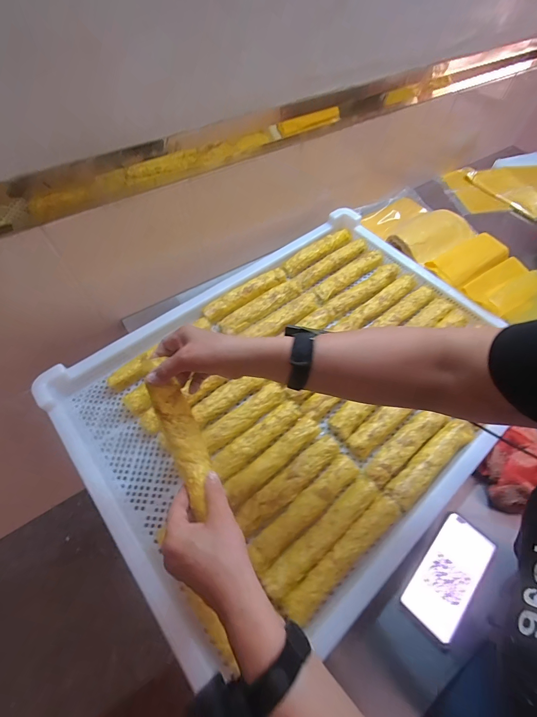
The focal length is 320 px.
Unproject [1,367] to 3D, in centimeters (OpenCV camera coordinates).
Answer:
(-54.2, 1.8, 64.5)

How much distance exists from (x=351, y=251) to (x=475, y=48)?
52.8cm

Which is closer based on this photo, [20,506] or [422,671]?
[422,671]

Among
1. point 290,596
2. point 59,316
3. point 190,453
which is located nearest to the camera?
point 190,453

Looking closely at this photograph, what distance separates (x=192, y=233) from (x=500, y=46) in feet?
2.801

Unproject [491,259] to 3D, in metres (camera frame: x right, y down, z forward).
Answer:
(0.551, -0.245, 0.785)

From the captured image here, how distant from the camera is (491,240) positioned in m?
0.807

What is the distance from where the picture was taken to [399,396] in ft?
1.128

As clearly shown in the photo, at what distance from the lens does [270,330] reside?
66.2 cm

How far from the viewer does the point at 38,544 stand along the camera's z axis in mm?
1136

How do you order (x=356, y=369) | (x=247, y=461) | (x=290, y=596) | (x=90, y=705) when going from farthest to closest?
(x=90, y=705), (x=247, y=461), (x=290, y=596), (x=356, y=369)

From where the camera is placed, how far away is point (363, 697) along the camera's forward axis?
63.2cm

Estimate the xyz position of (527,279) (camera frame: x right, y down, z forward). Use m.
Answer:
(0.631, -0.192, 0.772)

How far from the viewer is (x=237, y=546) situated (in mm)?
302

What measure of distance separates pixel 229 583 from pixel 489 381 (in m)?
0.295

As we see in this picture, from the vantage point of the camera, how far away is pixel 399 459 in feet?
1.721

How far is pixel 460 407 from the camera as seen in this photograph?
324mm

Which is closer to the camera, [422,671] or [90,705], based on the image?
[422,671]

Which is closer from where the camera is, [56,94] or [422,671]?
[56,94]

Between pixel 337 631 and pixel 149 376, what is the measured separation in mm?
407

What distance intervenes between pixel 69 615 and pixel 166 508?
921 mm

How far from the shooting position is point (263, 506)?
48.7 centimetres

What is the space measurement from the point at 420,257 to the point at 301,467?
599 millimetres
